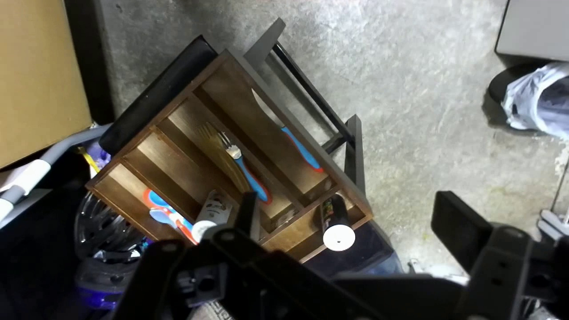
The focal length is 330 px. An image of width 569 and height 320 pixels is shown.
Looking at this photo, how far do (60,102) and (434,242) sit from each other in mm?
1384

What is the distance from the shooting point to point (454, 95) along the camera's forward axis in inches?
44.67

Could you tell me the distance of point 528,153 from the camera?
121.0 centimetres

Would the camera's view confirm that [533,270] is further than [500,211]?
No

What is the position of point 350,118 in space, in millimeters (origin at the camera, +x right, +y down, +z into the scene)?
(227, -157, 1168)

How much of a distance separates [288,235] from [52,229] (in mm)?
718

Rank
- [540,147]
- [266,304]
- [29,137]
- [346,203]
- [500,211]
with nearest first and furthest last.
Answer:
[266,304]
[346,203]
[29,137]
[540,147]
[500,211]

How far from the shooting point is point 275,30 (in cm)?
90.6

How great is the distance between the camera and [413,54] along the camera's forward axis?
3.564 ft

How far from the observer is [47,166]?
0.596m

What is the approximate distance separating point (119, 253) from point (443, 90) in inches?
45.91

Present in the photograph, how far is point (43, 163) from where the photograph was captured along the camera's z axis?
592 millimetres

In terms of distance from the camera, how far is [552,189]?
126.5cm

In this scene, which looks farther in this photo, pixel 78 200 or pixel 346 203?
pixel 78 200

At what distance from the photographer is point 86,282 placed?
36.22 inches

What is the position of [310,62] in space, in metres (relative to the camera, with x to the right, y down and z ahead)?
(0.078, -0.337, 1.106)

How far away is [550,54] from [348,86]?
546mm

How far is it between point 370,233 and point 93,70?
43.40 inches

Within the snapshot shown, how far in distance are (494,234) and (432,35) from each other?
1116mm

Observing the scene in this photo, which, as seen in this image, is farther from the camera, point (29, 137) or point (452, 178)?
point (452, 178)

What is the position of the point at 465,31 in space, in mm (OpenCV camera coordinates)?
(574, -421, 1053)

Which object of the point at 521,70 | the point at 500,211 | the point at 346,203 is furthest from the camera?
the point at 500,211

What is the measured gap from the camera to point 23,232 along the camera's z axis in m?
0.785
